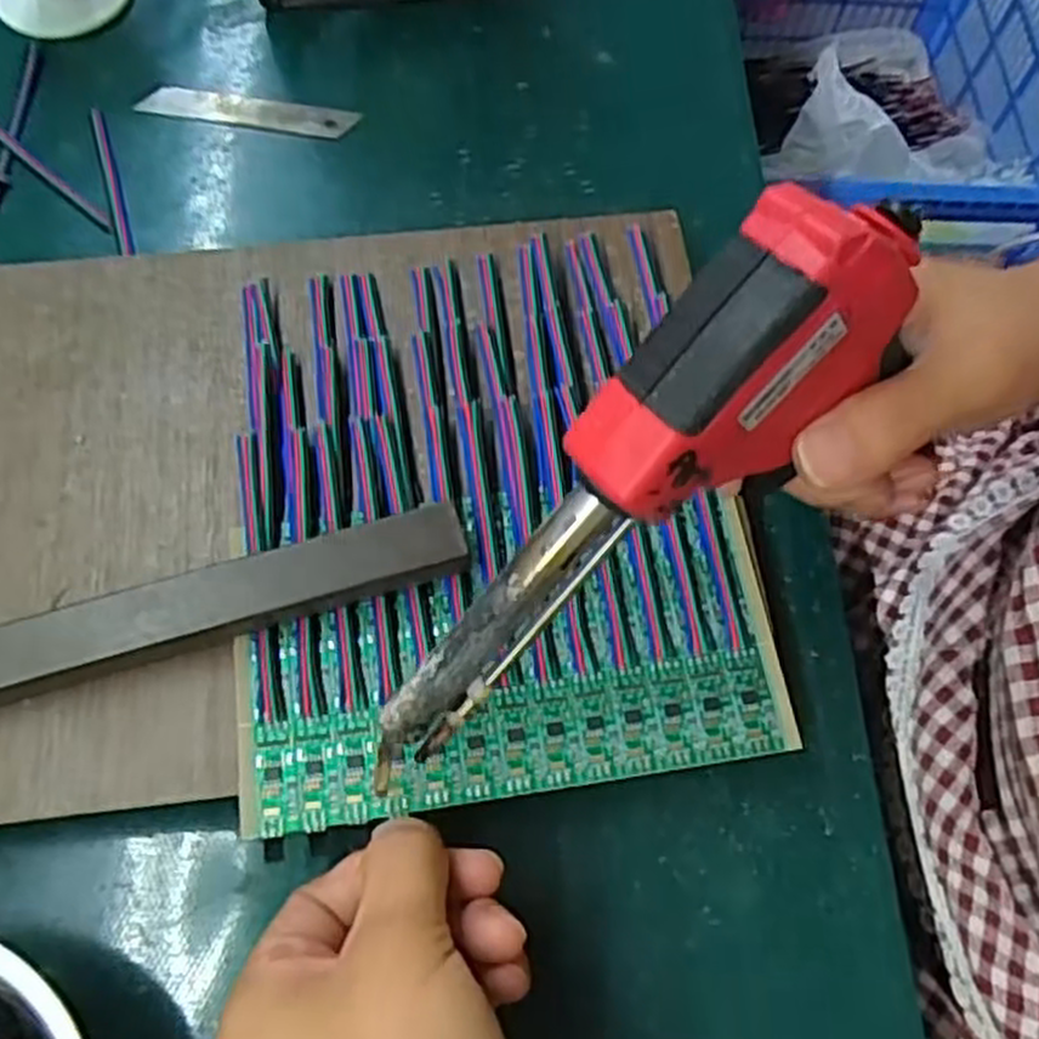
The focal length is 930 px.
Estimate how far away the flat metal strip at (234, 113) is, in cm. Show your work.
Endpoints: (144, 97), (353, 127)
Physical size ≈ 9.8 cm
Apparent size = √((353 - 144)² + (127 - 97)²) = 211 px
Depth = focal length × physical size / apparent size = 930 × 9.8 / 211 = 43.2 cm
